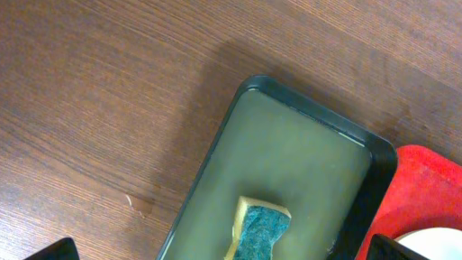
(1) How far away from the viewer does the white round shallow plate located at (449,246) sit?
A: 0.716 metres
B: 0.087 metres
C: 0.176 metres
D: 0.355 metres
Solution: D
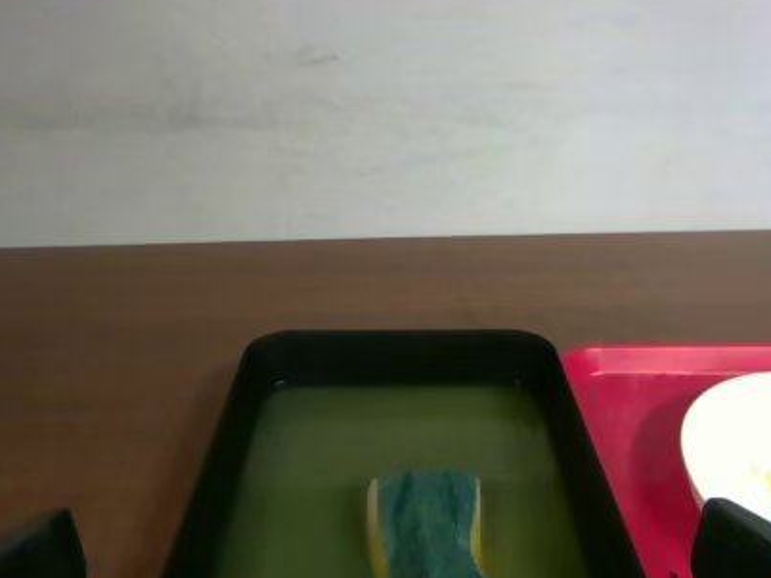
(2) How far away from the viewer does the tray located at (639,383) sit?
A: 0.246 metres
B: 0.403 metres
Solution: B
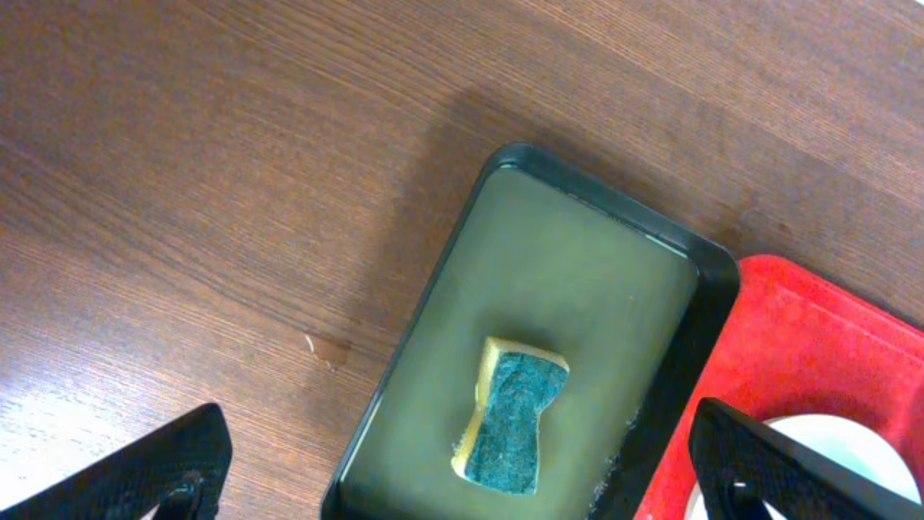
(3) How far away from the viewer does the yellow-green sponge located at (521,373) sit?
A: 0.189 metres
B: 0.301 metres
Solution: B
